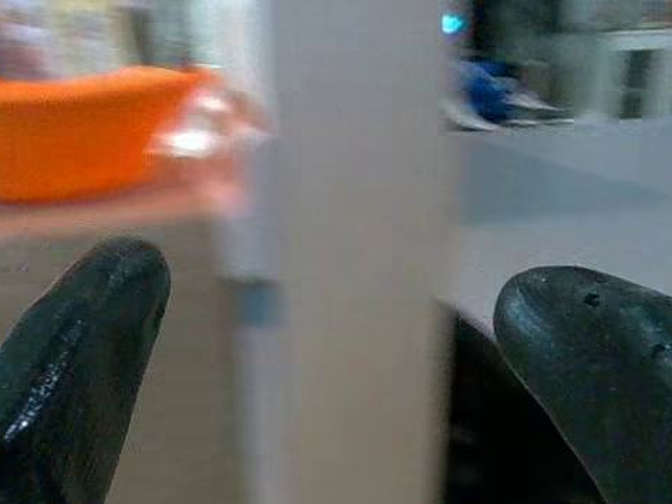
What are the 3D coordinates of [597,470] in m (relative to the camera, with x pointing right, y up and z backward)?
(0.037, -0.031, -0.083)

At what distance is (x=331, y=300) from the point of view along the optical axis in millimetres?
314

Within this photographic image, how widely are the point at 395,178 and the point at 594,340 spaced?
22.5 centimetres

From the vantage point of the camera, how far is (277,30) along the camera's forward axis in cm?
25.7

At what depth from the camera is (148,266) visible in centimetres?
9.1

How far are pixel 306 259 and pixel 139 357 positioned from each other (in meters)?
0.212

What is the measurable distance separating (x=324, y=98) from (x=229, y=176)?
59 millimetres

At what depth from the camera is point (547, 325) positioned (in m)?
0.092

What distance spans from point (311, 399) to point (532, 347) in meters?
0.251

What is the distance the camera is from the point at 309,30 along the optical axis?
261 mm

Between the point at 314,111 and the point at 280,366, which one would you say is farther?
the point at 280,366

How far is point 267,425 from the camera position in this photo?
332mm

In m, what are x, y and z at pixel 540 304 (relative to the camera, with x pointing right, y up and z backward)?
(0.032, -0.008, -0.093)

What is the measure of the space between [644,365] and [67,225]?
0.245m

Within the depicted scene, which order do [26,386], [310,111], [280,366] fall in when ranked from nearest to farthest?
[26,386] < [310,111] < [280,366]

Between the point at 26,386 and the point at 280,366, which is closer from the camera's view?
the point at 26,386

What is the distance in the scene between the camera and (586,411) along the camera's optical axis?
84 millimetres

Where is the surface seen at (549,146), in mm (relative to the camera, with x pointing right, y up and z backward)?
(340, 169, -938)

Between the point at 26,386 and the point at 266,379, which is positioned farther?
the point at 266,379

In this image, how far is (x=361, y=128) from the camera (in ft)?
0.932

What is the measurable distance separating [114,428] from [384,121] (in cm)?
23.3

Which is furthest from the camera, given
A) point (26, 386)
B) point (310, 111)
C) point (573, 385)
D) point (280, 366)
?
point (280, 366)

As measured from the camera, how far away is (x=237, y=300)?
0.974ft
